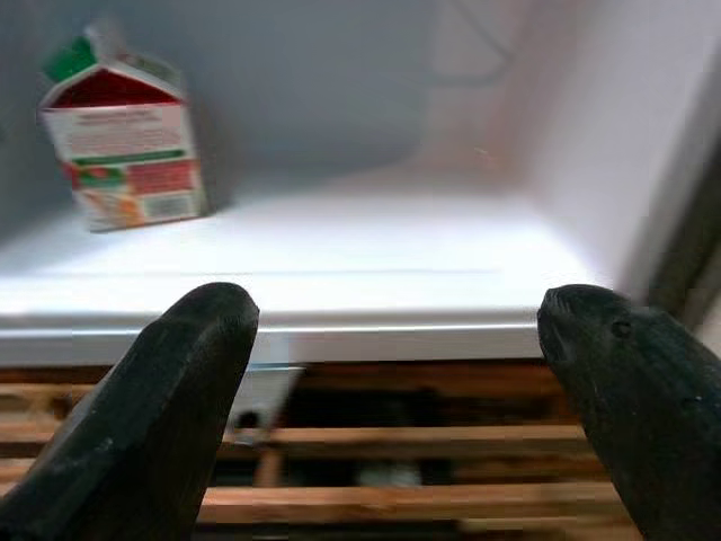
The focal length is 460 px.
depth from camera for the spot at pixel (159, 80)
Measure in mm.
238 mm
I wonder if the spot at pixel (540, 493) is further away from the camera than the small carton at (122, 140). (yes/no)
no
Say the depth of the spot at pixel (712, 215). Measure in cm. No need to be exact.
18 cm
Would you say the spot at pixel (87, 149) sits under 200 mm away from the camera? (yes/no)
no
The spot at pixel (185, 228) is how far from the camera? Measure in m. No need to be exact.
0.27 m
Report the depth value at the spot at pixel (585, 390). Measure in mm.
83 mm
